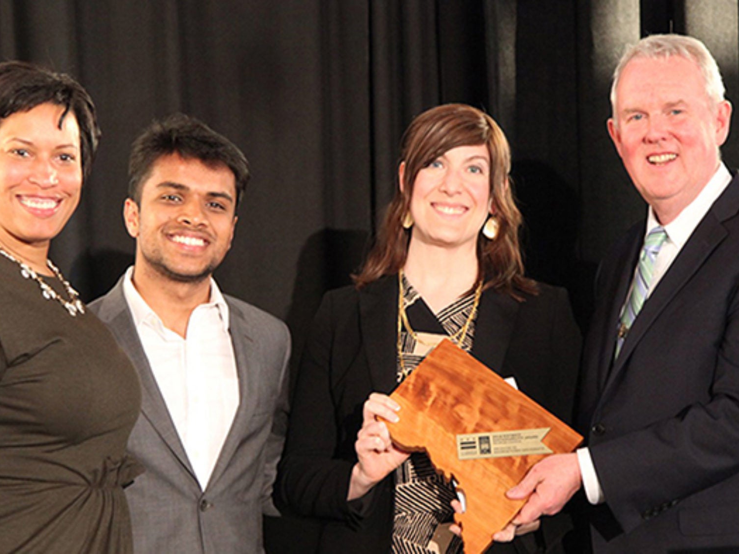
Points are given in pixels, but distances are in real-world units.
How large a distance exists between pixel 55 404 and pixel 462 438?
90 cm

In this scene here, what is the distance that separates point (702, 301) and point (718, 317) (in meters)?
0.05

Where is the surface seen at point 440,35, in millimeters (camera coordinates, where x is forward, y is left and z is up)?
(3860, -274, 936)

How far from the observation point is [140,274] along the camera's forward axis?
2740 millimetres

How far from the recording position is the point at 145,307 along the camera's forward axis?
8.74 ft

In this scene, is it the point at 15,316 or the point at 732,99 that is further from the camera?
the point at 732,99

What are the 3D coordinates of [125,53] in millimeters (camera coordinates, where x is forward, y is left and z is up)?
(3369, 821, 751)

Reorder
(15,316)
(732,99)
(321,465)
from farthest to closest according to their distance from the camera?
(732,99) > (321,465) > (15,316)

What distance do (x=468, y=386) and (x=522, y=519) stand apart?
0.32m

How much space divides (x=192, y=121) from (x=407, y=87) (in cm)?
110

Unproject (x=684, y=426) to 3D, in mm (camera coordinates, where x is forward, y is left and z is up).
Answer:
(2146, -679, -322)

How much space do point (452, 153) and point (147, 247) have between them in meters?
0.86

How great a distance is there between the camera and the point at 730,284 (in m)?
2.19

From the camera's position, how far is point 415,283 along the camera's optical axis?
9.13 feet

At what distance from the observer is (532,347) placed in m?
2.67

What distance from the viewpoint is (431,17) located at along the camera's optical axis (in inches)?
149

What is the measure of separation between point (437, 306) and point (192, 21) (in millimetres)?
1472

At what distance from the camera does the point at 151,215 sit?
272cm

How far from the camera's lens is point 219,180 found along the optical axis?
2784 mm

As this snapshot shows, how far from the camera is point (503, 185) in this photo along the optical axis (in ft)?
9.04

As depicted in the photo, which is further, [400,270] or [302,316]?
[302,316]

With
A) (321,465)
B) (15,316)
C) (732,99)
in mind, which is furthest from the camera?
(732,99)

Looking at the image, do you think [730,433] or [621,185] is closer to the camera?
[730,433]
